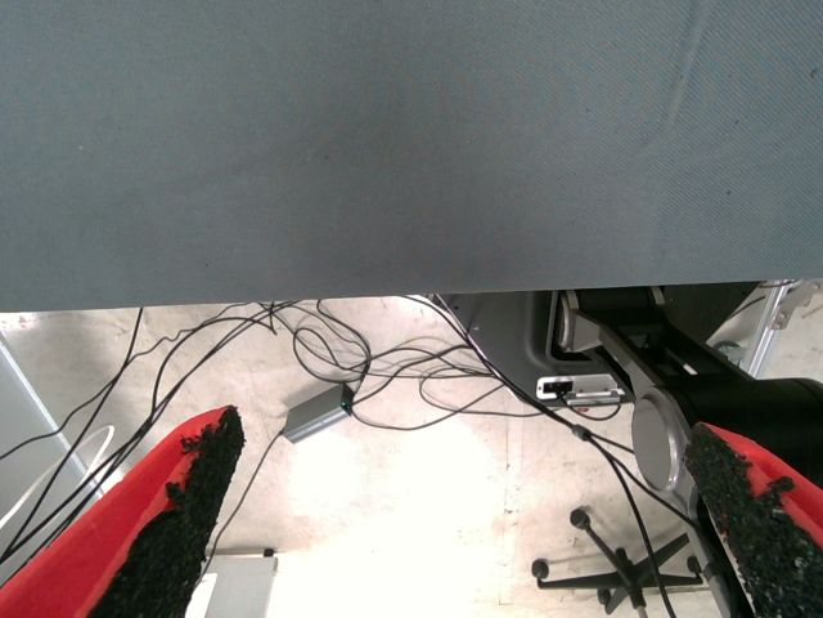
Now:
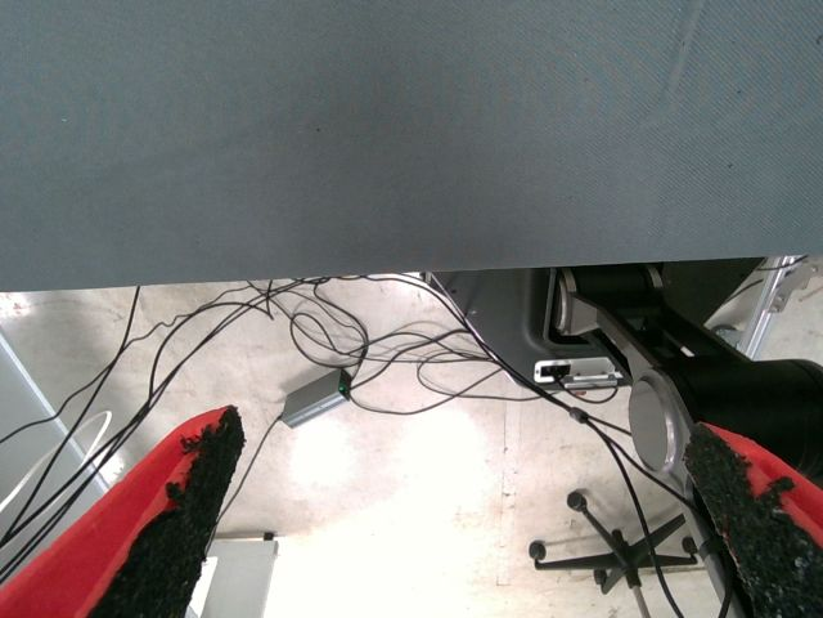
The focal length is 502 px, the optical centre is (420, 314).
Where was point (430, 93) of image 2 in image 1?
[435, 123]
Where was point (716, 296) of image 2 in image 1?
[718, 313]
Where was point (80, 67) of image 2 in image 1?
[98, 98]
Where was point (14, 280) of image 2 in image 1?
[27, 300]
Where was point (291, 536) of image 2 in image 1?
[291, 552]
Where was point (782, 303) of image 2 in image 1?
[785, 320]
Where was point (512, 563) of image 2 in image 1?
[514, 581]
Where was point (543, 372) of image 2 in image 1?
[545, 389]
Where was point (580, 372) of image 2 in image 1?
[583, 389]
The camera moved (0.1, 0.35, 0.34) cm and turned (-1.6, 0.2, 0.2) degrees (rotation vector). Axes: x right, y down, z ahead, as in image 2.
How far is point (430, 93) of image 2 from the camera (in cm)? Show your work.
In image 1: (435, 123)
Lens distortion: small
Without the rotation = (435, 123) rotated by (1.6, -0.2, -0.2) degrees = (433, 107)
Shift in y = 107 − 93 = 14 px
Pixels from centre = 107 − 314 = -207 px
Depth = (focal length × move down − pixels from centre × move ahead) ÷ shift = (502 × 0.35 − (-207) × 0.34) ÷ 14 = (175.7 − (-70.38)) ÷ 14 = 246.08 ÷ 14 = 17.6 cm
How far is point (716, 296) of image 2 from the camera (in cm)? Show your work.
In image 1: (718, 313)
Lens distortion: small
Without the rotation = (718, 313) rotated by (1.6, -0.2, -0.2) degrees = (716, 298)
Shift in y = 298 − 296 = 2 px, too small to triangulate
Depth by eye ≈ 90.4 cm
